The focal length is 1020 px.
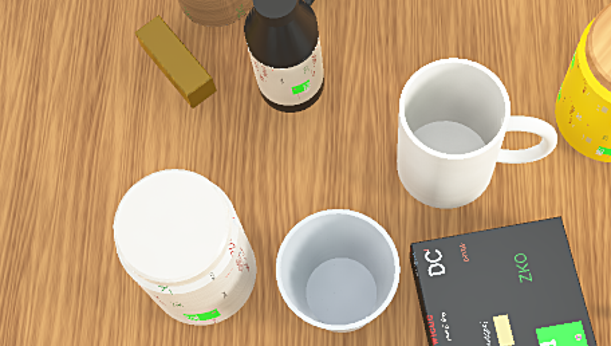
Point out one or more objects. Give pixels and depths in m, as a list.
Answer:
- bottle [284,47]: 0.703 m

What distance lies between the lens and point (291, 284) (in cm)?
70.7

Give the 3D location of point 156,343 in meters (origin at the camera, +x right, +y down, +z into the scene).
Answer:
(-0.110, 0.125, 0.747)

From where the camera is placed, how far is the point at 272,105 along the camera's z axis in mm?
797

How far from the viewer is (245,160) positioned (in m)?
0.790

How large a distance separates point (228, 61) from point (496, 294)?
28.2 centimetres

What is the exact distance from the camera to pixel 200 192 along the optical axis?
64.6 cm

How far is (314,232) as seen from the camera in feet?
2.326

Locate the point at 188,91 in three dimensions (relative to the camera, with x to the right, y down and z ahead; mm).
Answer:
(-90, -62, 782)

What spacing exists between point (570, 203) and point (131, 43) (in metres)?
0.366

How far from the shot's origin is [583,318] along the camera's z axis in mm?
695

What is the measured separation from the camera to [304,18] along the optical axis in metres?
0.702

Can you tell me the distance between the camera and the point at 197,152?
2.607ft
